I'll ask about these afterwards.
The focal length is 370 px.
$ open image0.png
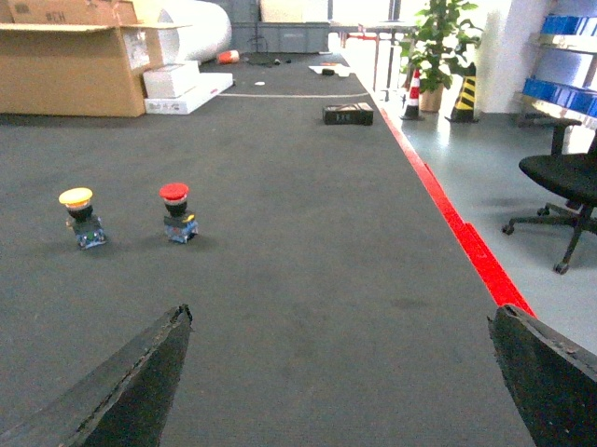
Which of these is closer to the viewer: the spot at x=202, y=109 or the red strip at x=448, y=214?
red strip at x=448, y=214
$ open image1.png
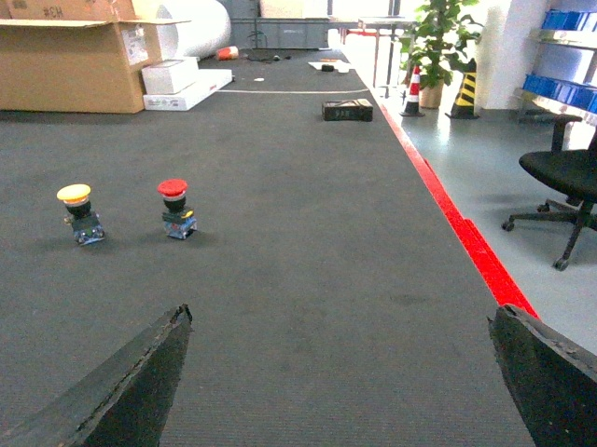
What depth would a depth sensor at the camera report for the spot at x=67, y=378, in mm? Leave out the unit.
333
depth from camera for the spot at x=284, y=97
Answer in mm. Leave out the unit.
1353
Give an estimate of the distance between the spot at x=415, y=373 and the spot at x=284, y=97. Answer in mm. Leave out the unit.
1197
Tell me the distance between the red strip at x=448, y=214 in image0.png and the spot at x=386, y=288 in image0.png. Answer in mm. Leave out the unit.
248
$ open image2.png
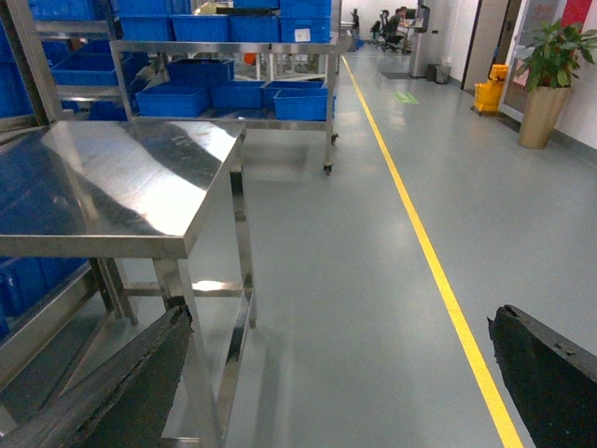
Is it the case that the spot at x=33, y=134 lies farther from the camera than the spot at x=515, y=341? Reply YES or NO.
YES.
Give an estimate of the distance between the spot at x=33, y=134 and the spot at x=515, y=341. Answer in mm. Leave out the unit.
1171
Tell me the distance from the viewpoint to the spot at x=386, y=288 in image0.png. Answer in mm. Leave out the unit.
453
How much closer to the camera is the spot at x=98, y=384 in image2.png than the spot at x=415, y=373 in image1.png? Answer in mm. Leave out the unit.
271
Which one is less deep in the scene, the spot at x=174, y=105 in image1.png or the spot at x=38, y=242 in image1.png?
spot at x=38, y=242 in image1.png
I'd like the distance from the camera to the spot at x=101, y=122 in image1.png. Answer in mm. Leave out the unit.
1059
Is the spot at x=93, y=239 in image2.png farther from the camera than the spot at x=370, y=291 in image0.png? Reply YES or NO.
YES.
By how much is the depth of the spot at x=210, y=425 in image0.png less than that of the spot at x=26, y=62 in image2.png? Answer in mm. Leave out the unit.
661
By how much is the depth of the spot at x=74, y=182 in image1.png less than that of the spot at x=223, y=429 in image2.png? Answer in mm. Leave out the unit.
219
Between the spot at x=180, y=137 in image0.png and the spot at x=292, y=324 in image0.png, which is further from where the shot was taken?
spot at x=180, y=137 in image0.png
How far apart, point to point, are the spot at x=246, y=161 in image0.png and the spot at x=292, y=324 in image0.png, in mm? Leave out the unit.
520
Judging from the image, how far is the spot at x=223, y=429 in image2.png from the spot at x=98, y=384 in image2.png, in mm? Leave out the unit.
985
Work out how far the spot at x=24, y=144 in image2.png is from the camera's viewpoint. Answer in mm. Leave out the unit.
886
